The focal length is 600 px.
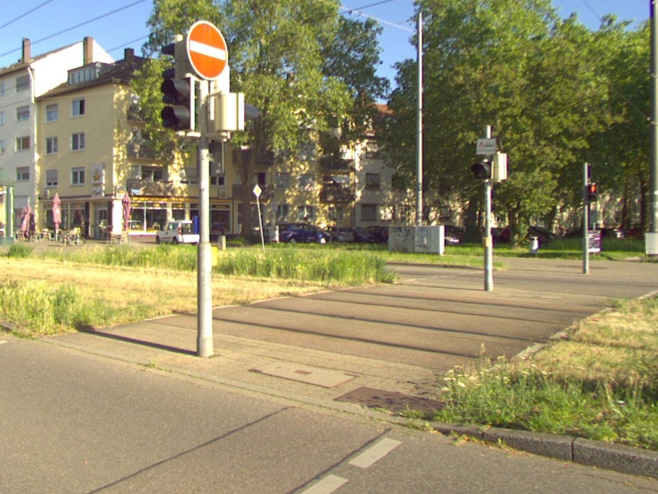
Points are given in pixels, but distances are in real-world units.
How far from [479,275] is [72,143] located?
40.0 m

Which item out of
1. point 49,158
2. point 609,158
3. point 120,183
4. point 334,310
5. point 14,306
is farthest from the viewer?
point 49,158

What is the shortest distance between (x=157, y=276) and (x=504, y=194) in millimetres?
20716

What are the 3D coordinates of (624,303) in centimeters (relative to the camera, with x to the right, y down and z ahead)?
(493, 92, 1131)

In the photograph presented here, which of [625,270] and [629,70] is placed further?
[629,70]

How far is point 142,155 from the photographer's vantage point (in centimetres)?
4544

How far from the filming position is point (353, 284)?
1404cm

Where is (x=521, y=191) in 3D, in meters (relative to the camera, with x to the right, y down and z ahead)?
(8.80, -2.54, 29.91)

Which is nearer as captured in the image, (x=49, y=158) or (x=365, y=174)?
(x=49, y=158)

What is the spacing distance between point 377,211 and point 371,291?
50.5 meters

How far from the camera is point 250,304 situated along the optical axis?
1027 cm

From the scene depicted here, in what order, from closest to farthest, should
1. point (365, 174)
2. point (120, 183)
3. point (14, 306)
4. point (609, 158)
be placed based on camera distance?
point (14, 306)
point (609, 158)
point (120, 183)
point (365, 174)

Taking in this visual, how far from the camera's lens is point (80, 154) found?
47.0 meters

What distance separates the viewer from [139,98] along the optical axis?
3976 centimetres

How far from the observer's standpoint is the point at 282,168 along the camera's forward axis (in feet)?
181

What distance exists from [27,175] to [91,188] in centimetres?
942

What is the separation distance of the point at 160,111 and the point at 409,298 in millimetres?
36638

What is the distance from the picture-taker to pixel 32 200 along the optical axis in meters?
50.2

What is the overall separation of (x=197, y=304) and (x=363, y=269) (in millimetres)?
5510

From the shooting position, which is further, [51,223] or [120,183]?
[51,223]

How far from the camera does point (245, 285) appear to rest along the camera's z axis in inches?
511

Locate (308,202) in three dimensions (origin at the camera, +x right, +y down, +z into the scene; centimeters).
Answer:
(-210, -418, 5729)

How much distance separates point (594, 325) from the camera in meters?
8.48
